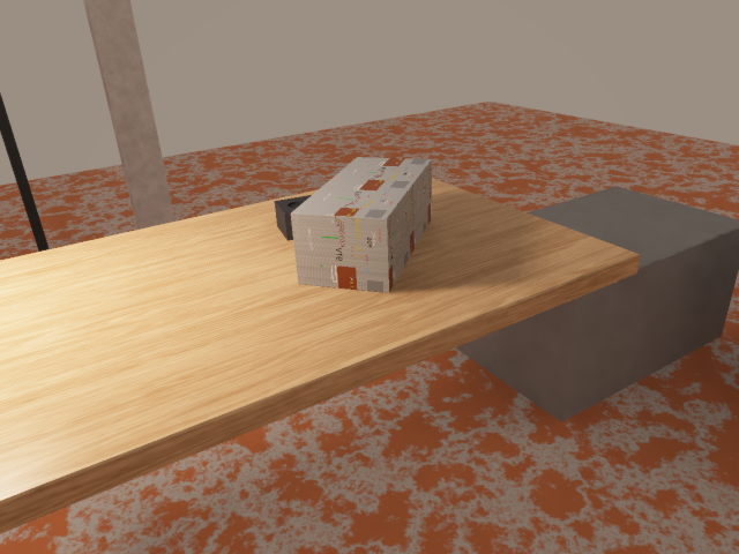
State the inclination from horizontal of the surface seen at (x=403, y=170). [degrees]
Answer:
0°.
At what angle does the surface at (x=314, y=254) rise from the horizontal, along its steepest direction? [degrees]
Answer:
90°.
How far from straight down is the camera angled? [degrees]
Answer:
64°.
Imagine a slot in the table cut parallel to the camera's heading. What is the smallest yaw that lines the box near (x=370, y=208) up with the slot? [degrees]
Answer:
18°.
